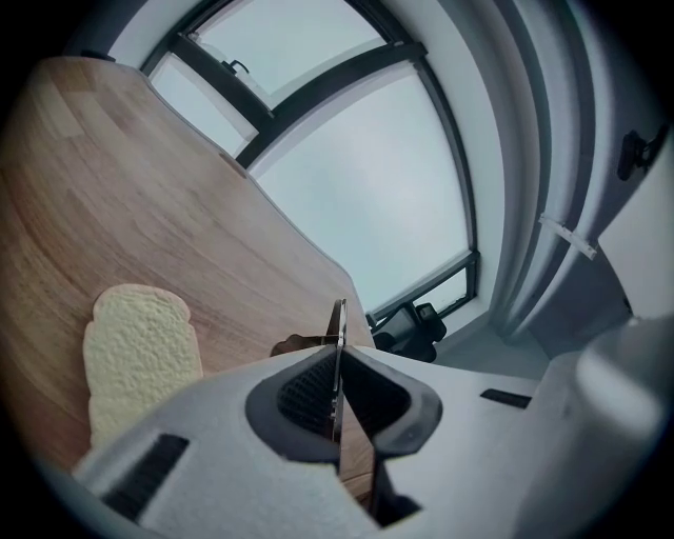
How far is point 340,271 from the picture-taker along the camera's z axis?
71.8 centimetres

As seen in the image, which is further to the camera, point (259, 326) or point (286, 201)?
point (286, 201)

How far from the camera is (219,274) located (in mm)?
197

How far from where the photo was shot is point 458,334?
6.165 feet

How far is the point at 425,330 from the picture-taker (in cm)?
117.4

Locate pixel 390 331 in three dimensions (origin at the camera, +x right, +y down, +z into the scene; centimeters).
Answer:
(42.0, 50.0, 118.4)

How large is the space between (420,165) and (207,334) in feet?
3.851

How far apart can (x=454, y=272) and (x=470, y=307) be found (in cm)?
90.3

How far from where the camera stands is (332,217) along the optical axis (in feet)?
3.123

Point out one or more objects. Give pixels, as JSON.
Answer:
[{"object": "blade", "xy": [338, 328]}]

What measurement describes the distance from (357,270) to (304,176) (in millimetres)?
773

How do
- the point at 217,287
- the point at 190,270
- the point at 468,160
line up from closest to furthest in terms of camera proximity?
1. the point at 190,270
2. the point at 217,287
3. the point at 468,160

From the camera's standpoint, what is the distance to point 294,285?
13.50 inches

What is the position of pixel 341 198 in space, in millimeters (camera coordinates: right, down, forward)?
(25, -413, 887)

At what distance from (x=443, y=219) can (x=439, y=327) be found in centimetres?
88.3

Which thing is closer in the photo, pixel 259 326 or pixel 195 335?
pixel 195 335

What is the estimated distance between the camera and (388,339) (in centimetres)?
109.3

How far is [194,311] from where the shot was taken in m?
0.140
